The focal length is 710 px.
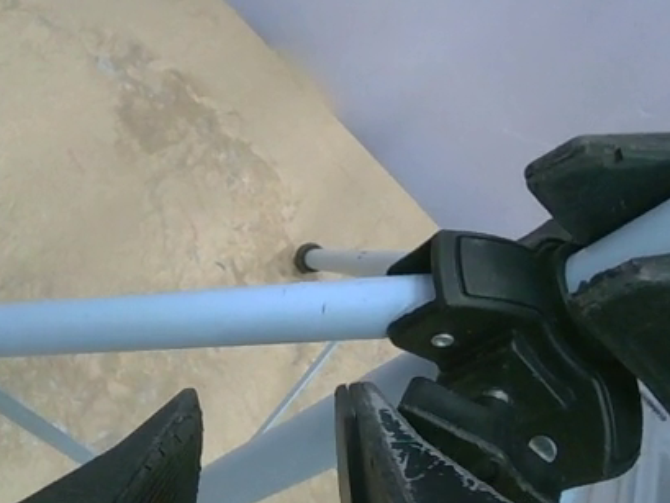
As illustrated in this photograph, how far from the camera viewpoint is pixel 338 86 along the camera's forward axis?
23.98 inches

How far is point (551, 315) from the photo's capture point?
0.133 m

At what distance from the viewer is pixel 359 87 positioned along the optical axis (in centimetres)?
60.3

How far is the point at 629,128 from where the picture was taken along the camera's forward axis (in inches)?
21.16

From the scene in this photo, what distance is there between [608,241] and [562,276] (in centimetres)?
1.1

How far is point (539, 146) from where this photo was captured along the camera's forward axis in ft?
1.874

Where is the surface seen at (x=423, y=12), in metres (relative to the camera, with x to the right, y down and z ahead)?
(0.068, -0.183, 0.549)

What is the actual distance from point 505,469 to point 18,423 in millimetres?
252

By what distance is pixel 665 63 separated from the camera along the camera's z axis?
1.652 feet

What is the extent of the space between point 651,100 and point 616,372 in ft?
1.457

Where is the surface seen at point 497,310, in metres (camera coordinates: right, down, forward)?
(0.030, 0.011, 0.130)

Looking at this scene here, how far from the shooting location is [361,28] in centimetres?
57.6

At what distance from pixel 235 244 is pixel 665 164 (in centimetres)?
33.9

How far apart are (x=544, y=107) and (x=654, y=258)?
18.43 inches

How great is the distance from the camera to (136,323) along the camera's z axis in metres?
0.156

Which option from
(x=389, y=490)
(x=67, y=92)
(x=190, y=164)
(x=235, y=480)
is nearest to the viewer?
(x=389, y=490)

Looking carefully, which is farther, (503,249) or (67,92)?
(67,92)

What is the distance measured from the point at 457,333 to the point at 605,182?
3.9 centimetres

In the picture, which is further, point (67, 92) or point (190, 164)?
point (190, 164)

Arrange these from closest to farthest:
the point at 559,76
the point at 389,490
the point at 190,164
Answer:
the point at 389,490 < the point at 190,164 < the point at 559,76

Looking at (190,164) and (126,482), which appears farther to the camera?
(190,164)

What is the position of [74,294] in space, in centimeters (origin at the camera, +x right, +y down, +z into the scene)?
(-13.5, 2.2, 36.0)

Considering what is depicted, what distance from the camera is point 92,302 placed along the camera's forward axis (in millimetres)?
161
